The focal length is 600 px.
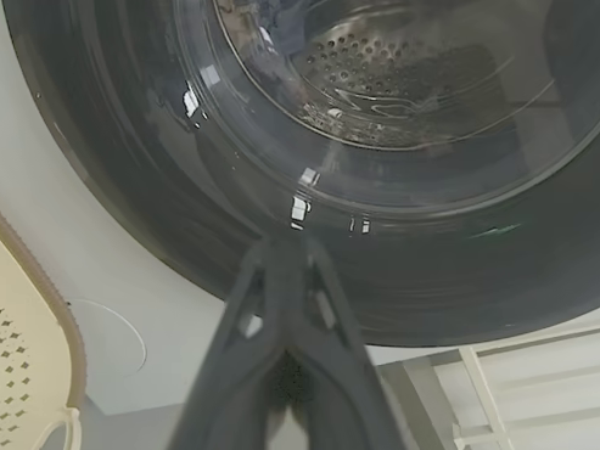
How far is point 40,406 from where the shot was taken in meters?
0.46

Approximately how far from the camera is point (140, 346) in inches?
22.58

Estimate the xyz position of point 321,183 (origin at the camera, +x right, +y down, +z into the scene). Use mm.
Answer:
(17, -31, 437)

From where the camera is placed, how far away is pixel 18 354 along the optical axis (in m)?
0.49

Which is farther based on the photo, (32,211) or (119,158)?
(32,211)

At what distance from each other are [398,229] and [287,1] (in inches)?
6.94

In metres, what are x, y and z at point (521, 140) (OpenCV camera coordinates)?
(0.149, -0.056, 0.393)

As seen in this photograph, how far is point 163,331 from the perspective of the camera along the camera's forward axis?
0.56m

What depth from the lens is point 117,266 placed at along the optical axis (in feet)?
1.70

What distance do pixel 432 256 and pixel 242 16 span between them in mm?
213

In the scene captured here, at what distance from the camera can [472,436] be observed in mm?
1941

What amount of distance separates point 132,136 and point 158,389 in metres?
0.31

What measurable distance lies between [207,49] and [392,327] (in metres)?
0.24

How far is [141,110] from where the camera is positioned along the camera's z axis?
0.40 metres

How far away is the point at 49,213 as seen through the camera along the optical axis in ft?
1.62

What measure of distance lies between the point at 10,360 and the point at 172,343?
139mm

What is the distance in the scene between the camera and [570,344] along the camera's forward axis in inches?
67.06

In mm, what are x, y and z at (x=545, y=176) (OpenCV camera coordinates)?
(165, -32, 391)

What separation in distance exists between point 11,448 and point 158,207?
208mm

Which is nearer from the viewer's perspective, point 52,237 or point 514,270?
point 514,270
